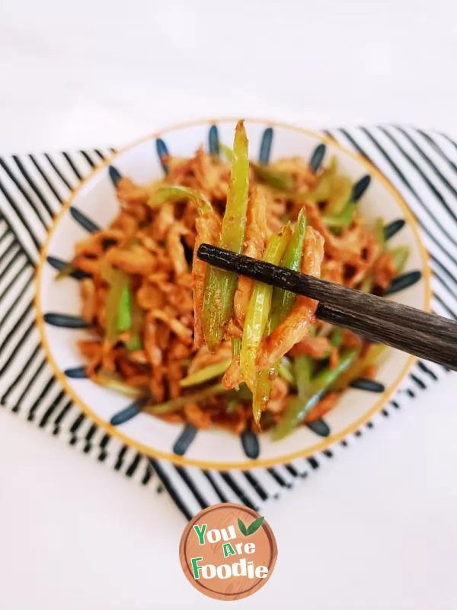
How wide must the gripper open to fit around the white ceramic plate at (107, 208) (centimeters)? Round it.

21 cm.

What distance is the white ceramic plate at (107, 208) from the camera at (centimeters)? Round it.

48 cm.

